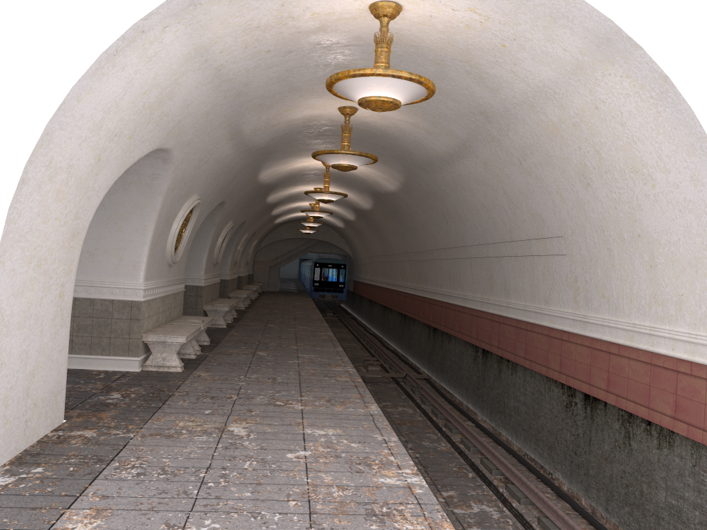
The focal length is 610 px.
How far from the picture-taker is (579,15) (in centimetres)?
476

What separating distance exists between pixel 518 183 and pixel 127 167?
5.01m

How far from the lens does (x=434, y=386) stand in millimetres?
13867

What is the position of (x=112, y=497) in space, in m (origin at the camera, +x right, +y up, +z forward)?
(-1.59, -1.53, 4.03)

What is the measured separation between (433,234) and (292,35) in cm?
867

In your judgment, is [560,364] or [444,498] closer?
[444,498]

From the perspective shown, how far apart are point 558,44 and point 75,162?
4160mm

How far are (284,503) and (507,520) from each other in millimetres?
3817

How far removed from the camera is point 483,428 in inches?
406

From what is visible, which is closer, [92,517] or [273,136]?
[92,517]

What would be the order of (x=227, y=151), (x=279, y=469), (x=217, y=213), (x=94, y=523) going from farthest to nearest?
(x=217, y=213), (x=227, y=151), (x=279, y=469), (x=94, y=523)

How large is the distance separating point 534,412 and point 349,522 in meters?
5.82

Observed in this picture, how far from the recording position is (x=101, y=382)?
757cm

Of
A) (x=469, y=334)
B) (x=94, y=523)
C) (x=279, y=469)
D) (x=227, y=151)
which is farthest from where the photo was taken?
(x=469, y=334)

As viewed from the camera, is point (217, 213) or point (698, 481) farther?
point (217, 213)

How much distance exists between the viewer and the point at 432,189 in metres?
12.1

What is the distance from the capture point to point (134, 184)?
314 inches

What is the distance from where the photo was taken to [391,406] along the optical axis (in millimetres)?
12390

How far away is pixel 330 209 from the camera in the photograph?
24.7 meters

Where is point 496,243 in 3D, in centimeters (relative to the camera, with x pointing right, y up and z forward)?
(240, 35, 1026)

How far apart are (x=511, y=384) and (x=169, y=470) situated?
6.64 metres

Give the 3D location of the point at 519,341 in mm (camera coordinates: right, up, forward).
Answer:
(2564, -1178, 9455)

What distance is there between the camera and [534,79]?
605 cm
